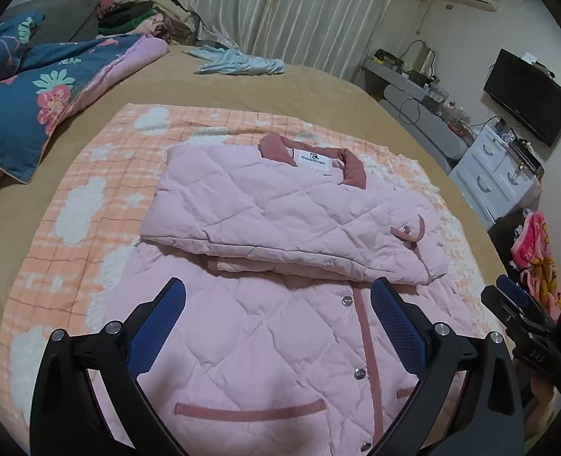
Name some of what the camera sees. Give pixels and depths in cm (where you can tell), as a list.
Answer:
- tan bed (314, 90): 92.9 cm
- orange checked blanket (91, 189): 29.5 cm
- light blue garment (239, 64): 81.8 cm
- pink quilted jacket (262, 212): 27.1 cm
- blue floral quilt (36, 105)
- TV (528, 97)

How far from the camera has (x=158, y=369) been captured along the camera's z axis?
0.157 m

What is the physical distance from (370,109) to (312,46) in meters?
1.692

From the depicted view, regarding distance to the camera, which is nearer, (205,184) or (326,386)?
(326,386)

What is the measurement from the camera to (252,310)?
0.234 metres

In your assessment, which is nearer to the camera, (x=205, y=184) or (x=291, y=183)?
(x=205, y=184)

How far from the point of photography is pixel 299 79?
1014mm

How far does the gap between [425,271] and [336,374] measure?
0.702ft

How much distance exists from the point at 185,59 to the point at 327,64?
1.964m

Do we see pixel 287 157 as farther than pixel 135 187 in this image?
Yes

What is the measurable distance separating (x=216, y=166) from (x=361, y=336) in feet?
0.970

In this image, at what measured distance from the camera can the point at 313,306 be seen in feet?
0.850

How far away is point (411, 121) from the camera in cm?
157.6

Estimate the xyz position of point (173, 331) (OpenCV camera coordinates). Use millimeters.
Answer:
(-104, 103, 189)

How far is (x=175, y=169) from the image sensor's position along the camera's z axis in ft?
0.932

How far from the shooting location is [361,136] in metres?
0.701

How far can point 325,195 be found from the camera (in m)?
0.314

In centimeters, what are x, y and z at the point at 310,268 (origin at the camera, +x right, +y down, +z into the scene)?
(3.6, 4.8, 26.7)
